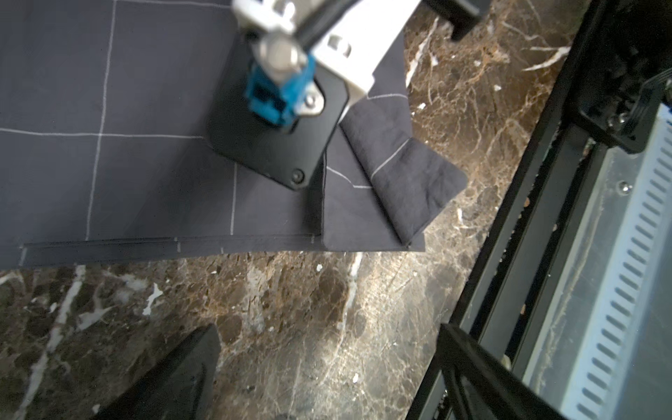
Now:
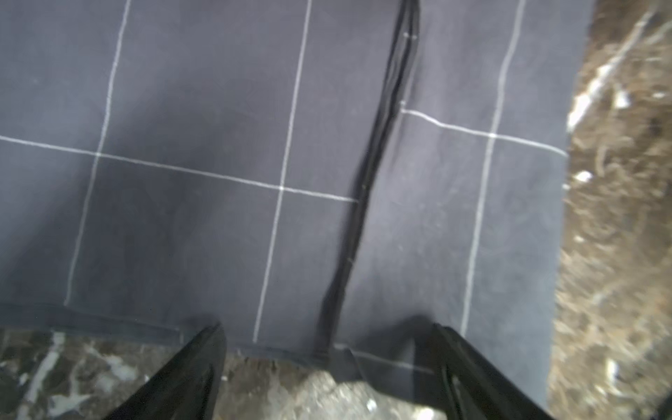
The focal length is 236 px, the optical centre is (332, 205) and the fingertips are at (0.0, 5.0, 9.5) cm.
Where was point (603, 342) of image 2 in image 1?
[453, 199]
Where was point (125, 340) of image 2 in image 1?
[135, 260]
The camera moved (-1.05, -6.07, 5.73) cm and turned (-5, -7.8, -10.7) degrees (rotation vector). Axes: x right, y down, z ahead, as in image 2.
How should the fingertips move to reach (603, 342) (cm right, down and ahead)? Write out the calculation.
In image 1: (453, 199)
Lens distortion: small
Corrected for the turn = (453, 199) rotated by (5, 7.8, 10.7) degrees = (498, 205)
Parallax in y = 205 - 342 = -137 px
Pixels from centre = 205 - 205 = 0 px
Depth = (focal length * move down - pixels from centre * move ahead) / parallax = (236 * (-6.07) - 0 * 5.73) / (-137) = (-1432.52 - 0) / (-137) = -1432.52 / (-137) = 10.5 cm
Right of the camera: about 12.2 cm
Down from the camera: about 5.8 cm
From the fingertips = (right, down, depth) - fingertips = (12.2, 5.8, 10.5) - (0.0, 5.0, 9.5) = (12.2, 0.8, 1.0) cm
Between the fingers? no
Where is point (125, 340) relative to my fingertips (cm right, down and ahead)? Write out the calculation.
In image 1: (135, 260)
Lens distortion: small
Corrected for the turn = (135, 260) rotated by (5, 7.8, 10.7) degrees = (182, 204)
Parallax in y = 204 - 340 = -136 px
Pixels from centre = 204 - 205 = -1 px
Depth = (focal length * move down - pixels from centre * move ahead) / parallax = (236 * (-6.07) - (-1) * 5.73) / (-136) = (-1432.52 - (-5.73)) / (-136) = -1426.79 / (-136) = 10.5 cm
Right of the camera: about -9.3 cm
Down from the camera: about 5.7 cm
From the fingertips = (right, down, depth) - fingertips = (-9.3, 5.7, 10.5) - (0.0, 5.0, 9.5) = (-9.3, 0.7, 1.0) cm
Between the fingers? no
